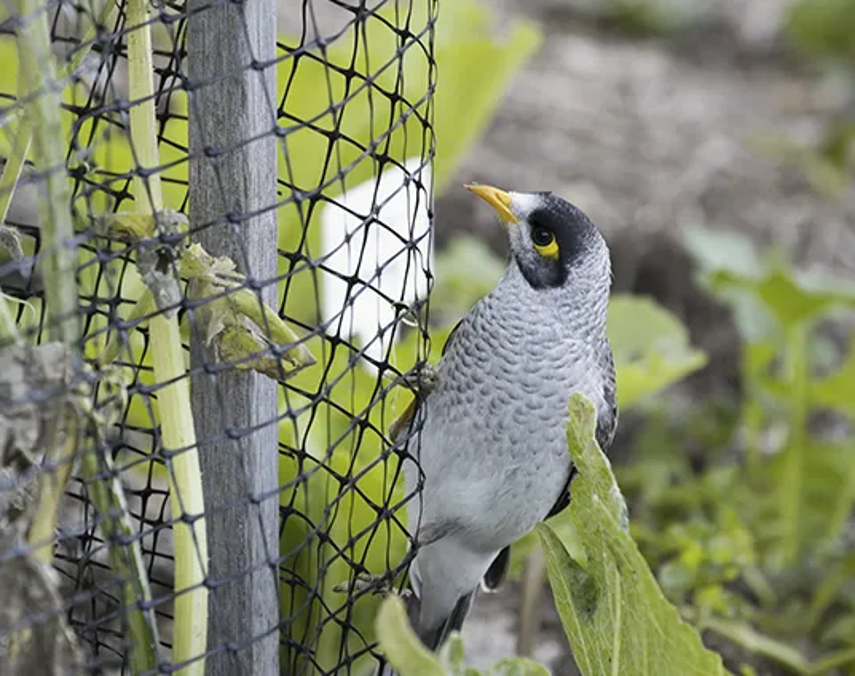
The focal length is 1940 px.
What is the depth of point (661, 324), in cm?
108.4
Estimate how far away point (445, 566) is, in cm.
83.4
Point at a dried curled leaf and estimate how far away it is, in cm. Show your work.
Position in the image: (240, 319)
Edge pixels: (182, 257), (291, 375)
Apparent size = √((291 − 182)² + (375 − 257)²) = 161 px
Actual size ≈ 5.3 cm
Depth = focal length × actual size ÷ apparent size = 1940 × 5.3 ÷ 161 = 63.9 cm
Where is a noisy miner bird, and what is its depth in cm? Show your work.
Position in the image: (508, 408)
Edge pixels: (428, 644), (571, 204)
Apparent size = √((571 − 428)² + (644 − 204)²) = 463 px
Actual size ≈ 18.6 cm
Depth = focal length × actual size ÷ apparent size = 1940 × 18.6 ÷ 463 = 77.9 cm
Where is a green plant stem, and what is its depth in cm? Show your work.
Position in the image: (182, 495)
Edge pixels: (169, 319), (198, 673)
Apparent size = √((198 − 169)² + (673 − 319)²) = 355 px
Actual size ≈ 11.8 cm
Depth = focal length × actual size ÷ apparent size = 1940 × 11.8 ÷ 355 = 64.5 cm
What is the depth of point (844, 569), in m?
1.044
